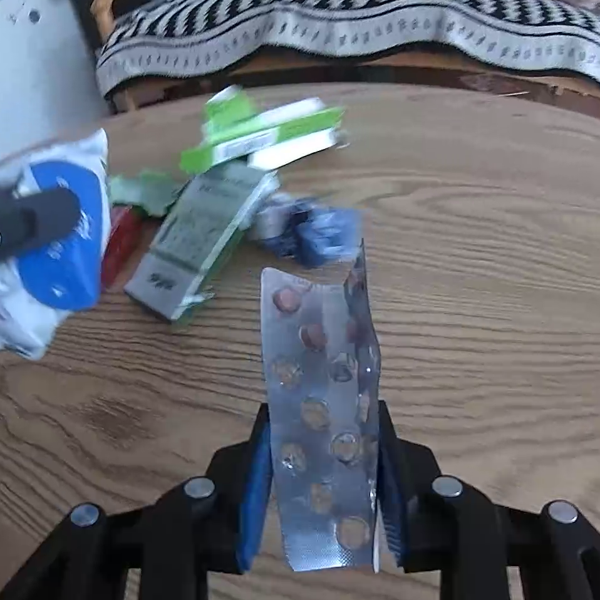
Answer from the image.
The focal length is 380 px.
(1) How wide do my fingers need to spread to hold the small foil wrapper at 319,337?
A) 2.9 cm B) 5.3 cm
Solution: A
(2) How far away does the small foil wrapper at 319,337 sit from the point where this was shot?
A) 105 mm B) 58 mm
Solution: A
